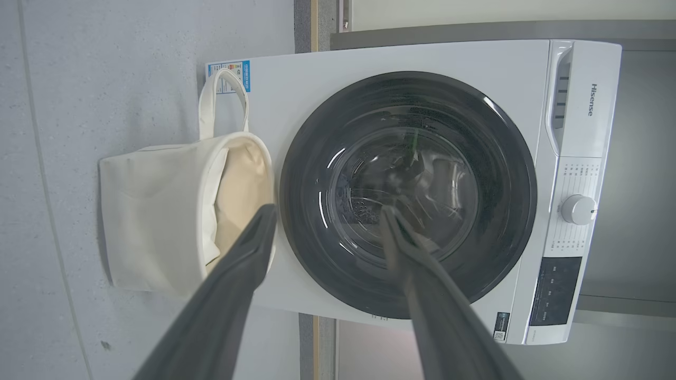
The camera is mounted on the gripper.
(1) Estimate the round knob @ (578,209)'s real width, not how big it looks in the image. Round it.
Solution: The real width of the round knob @ (578,209) is roughly 2in.
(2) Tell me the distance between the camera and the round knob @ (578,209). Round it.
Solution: Looking through the camera, the round knob @ (578,209) is about 17in away.
